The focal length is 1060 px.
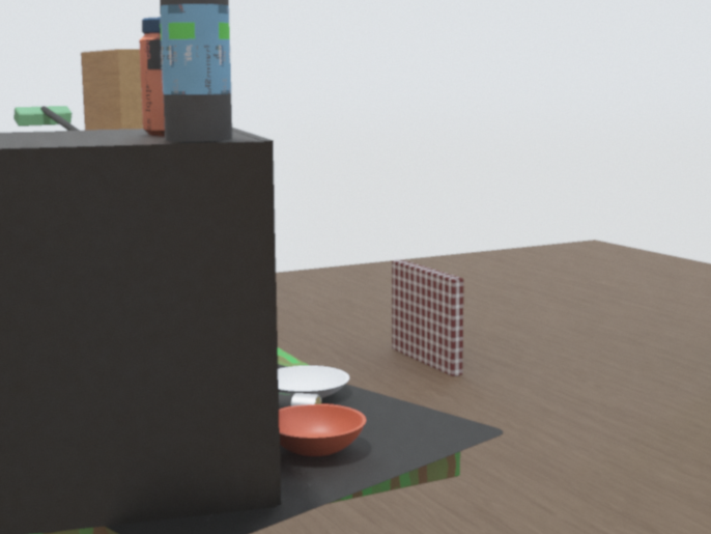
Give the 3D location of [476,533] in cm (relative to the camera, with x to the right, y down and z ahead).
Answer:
(31.0, 68.4, 273.0)

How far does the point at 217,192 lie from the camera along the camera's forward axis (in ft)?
2.956

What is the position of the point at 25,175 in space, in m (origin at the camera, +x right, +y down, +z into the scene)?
(-0.269, -0.074, 0.857)

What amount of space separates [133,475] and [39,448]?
0.274 ft

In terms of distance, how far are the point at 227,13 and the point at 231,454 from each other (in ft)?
1.272

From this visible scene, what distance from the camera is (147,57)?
974 mm

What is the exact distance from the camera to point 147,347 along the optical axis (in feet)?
2.981

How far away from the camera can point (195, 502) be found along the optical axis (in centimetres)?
94.5

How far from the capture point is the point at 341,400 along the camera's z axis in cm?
127.5

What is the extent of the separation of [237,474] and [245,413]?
0.057 m

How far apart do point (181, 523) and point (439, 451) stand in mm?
298

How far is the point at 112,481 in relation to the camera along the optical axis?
0.921 meters

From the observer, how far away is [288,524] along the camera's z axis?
2.789 meters

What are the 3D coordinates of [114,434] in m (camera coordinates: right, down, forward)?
(-0.209, 0.145, 0.914)

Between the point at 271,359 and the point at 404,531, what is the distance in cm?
191.2

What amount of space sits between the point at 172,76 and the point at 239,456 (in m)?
0.340

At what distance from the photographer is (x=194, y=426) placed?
0.932 meters

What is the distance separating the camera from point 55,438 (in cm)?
90.1
